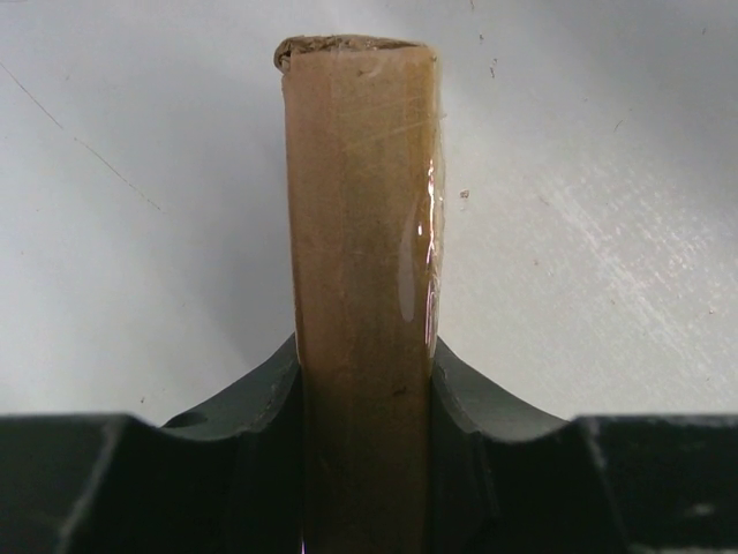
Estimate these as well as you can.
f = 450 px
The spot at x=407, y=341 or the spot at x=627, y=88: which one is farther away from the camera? The spot at x=627, y=88
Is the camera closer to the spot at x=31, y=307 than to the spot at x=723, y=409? No
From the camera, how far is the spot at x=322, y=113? 8.9 cm
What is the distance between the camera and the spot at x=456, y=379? 10.1 cm
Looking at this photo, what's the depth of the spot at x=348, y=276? 9.4 cm
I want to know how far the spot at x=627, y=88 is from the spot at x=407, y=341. 17.6 cm
